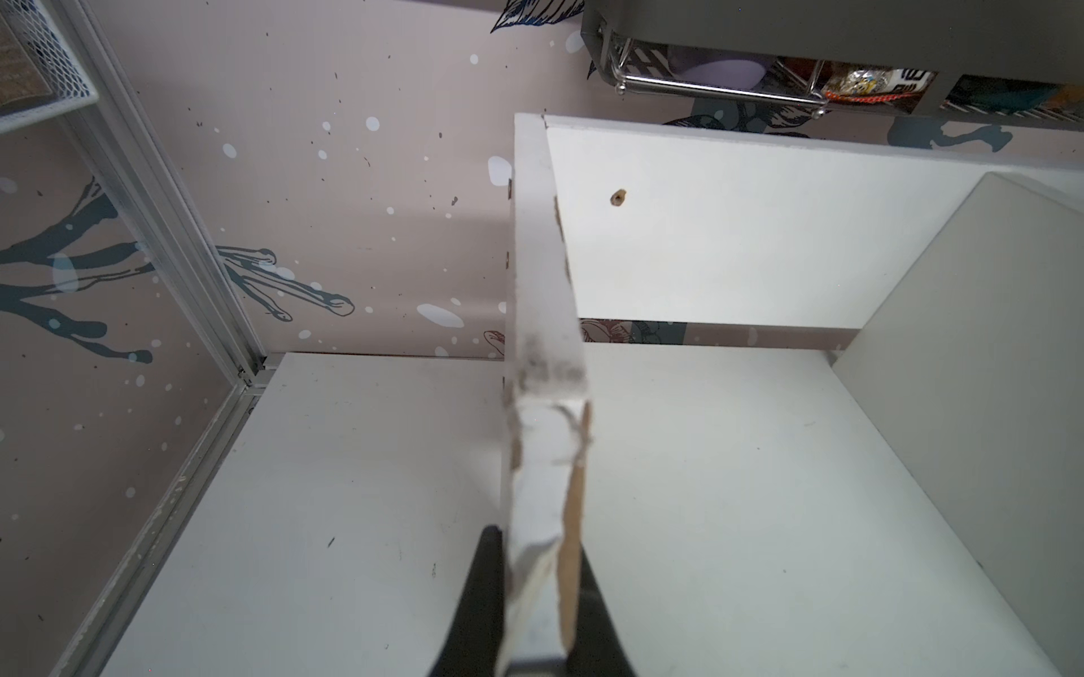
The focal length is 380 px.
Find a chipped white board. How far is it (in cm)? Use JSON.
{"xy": [758, 229], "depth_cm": 15.6}
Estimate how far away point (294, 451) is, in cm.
42.1
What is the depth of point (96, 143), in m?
0.33
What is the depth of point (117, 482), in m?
0.37
